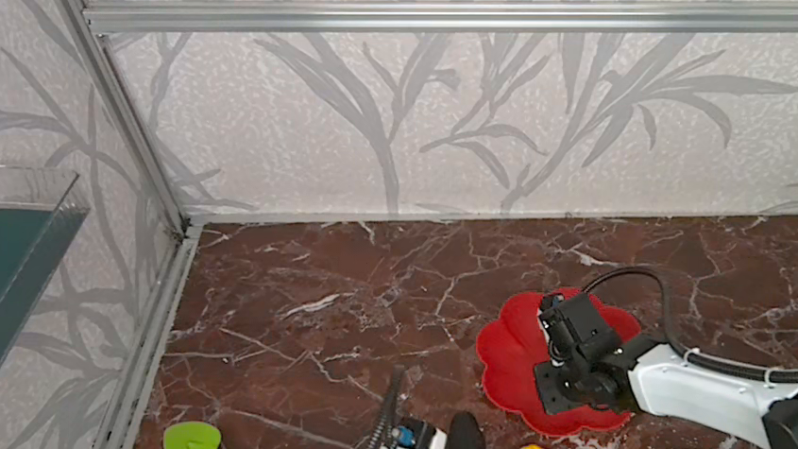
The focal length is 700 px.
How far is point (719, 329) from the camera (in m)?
1.091
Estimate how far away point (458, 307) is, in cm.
112.1
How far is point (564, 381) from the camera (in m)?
0.859
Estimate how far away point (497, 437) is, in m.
0.974
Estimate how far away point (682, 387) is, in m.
0.639
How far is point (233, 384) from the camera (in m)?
1.028
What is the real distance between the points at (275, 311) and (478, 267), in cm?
33.8
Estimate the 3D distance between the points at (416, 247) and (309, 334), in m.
0.242
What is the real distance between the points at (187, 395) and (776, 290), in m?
0.945
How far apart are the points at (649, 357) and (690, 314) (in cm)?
44.1
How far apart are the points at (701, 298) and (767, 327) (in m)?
0.109
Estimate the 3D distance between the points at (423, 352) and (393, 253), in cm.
20.8
